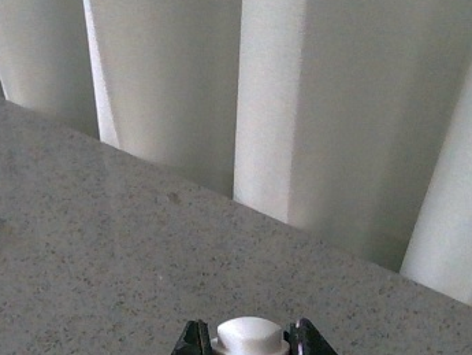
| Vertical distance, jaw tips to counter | 19.1 centimetres |
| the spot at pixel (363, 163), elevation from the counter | 4.4 centimetres |
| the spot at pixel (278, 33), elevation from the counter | 14.8 centimetres |
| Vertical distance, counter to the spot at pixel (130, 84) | 6.6 centimetres |
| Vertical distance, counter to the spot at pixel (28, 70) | 4.2 centimetres |
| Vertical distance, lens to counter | 27.4 centimetres |
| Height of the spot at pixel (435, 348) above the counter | 0.0 centimetres |
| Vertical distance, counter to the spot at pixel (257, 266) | 0.0 centimetres |
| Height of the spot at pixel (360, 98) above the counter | 9.9 centimetres |
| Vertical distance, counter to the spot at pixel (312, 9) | 16.4 centimetres |
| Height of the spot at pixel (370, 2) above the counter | 16.3 centimetres |
